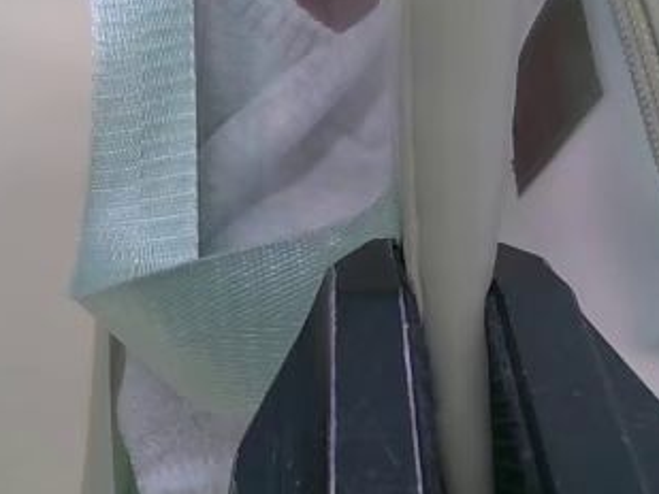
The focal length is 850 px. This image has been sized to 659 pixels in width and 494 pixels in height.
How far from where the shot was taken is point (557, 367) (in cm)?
6.6

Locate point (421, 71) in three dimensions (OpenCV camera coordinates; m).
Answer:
(0.009, -0.017, 0.079)

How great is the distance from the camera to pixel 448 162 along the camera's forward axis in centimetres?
7.6

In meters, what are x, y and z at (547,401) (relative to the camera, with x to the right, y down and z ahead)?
(0.016, 0.012, 0.063)

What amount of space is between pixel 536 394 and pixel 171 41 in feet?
0.384

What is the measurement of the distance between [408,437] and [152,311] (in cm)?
6.5

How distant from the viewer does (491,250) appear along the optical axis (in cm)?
7.6

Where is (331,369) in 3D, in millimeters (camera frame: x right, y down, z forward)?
(0, 9, 66)

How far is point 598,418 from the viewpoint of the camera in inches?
2.49

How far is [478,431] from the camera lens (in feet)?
0.229

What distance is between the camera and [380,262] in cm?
7.6

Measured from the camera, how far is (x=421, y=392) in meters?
0.065

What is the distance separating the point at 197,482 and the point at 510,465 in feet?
0.255

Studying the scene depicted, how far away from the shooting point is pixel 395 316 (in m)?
0.070

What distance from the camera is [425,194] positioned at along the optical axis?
76mm
